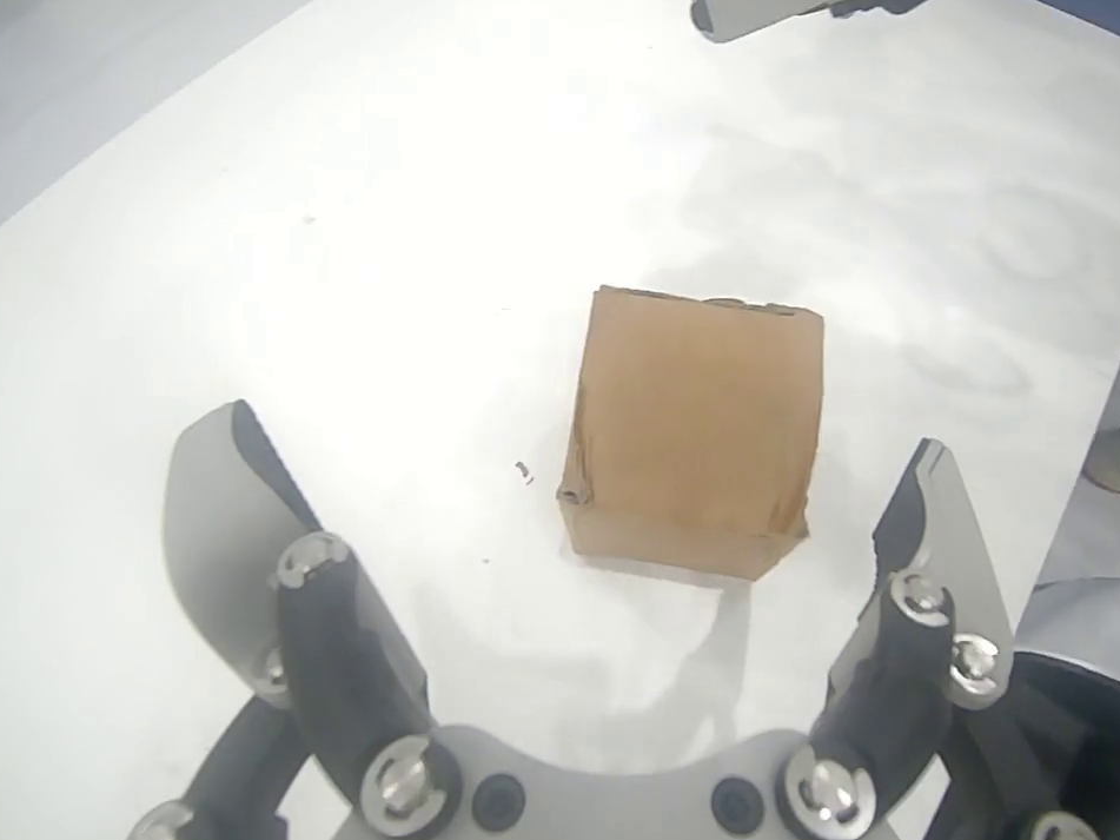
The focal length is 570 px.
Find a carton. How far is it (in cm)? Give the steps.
Position in the image: (703, 420)
Endpoints: (573, 418), (816, 450)
Apparent size = √((816 − 573)² + (450 − 418)²) = 245 px
Physical size ≈ 7.4 cm
Distance = focal length × physical size ÷ apparent size = 570 × 7.4 ÷ 245 = 17.2 cm
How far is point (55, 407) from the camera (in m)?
0.29
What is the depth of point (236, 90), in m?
0.38
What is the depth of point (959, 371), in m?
0.28
